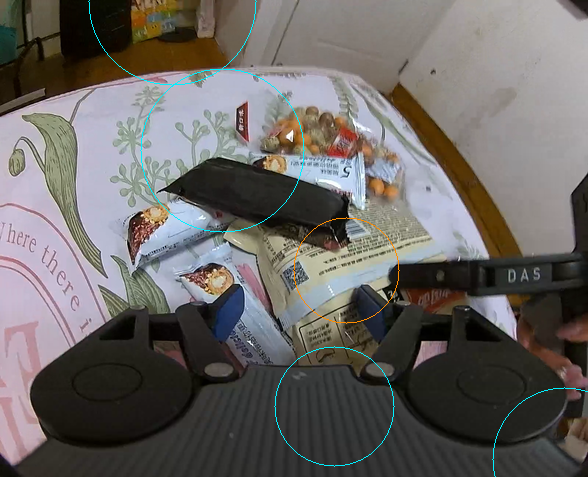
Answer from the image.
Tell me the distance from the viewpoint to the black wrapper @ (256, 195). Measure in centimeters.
about 17.7 centimetres

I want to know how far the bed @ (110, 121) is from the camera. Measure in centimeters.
about 21.7 centimetres

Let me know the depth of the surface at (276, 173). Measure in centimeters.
about 19.8 centimetres

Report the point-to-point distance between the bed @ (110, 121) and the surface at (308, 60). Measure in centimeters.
about 115.7 centimetres

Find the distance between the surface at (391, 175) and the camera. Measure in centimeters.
about 25.5 centimetres

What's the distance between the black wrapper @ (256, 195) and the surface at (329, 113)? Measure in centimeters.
about 15.5 centimetres

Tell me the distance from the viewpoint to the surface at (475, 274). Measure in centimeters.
about 13.2 centimetres

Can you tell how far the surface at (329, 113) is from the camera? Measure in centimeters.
about 27.7 centimetres

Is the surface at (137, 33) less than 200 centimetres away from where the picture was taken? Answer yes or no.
yes

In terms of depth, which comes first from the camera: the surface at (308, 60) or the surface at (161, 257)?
the surface at (161, 257)

